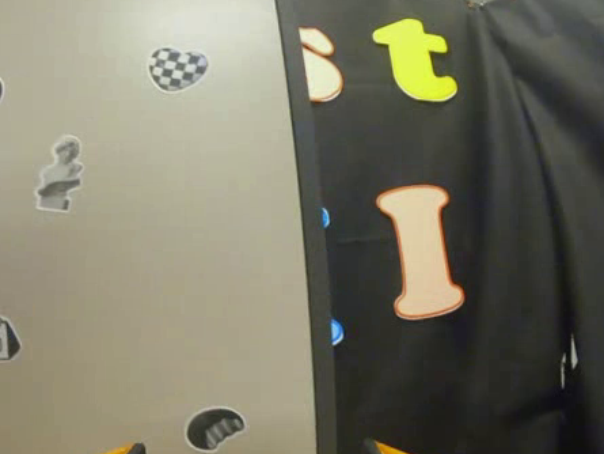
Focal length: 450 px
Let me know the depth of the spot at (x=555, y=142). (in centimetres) The camera is separated from the spot at (x=555, y=142) by 88.7 cm.
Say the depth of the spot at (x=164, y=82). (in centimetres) The spot at (x=164, y=82) is at a depth of 30.4 cm.
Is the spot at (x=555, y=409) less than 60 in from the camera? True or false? true
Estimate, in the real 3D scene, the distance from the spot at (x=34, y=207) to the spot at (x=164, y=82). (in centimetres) Straight-line distance, the spot at (x=34, y=207) to the spot at (x=164, y=82): 14.6 cm.
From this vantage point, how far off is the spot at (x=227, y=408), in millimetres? The spot at (x=227, y=408) lies at roughly 299 mm from the camera.
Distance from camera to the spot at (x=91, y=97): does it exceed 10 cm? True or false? true
